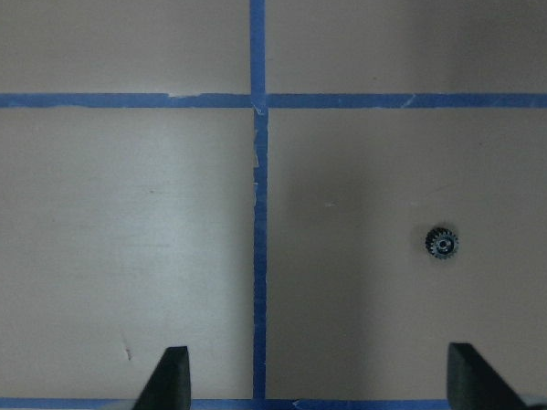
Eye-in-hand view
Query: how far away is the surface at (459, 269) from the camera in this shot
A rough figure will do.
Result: Depth: 318 millimetres.
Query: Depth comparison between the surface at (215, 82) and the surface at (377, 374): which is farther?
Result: The surface at (377, 374) is farther.
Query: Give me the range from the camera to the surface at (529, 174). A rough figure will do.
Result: The depth is 301 millimetres.
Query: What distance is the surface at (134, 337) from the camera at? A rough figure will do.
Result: Approximately 335 millimetres.
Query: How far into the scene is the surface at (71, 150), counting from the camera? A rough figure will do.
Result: Looks like 304 millimetres.
